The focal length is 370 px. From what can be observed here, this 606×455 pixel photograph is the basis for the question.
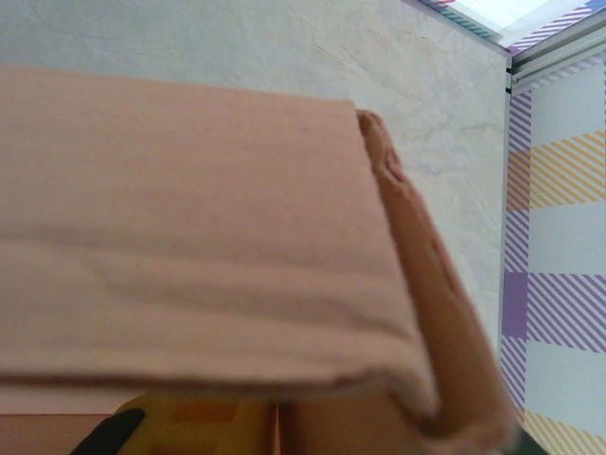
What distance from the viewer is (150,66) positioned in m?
0.28

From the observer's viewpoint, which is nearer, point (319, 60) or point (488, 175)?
point (319, 60)

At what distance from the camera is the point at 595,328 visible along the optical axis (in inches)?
16.70

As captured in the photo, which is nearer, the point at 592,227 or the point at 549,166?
the point at 592,227

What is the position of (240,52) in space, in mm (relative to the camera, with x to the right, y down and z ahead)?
(-49, -150, 314)

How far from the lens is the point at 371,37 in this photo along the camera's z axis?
0.38m

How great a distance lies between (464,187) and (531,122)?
0.20 m

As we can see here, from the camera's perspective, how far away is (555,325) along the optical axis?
1.509ft

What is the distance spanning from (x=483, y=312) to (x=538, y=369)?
127 mm

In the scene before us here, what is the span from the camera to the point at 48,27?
25.1 centimetres

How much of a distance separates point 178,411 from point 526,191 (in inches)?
22.54

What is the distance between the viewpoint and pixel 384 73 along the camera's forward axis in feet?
1.27

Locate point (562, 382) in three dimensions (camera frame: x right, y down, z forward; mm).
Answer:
(319, 185, 444)

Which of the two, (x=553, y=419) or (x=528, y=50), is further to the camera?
(x=528, y=50)

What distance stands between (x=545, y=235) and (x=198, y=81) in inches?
18.38

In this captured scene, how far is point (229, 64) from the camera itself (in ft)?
1.01

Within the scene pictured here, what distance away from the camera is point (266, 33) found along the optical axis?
327 millimetres

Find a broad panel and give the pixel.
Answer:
(189, 218)
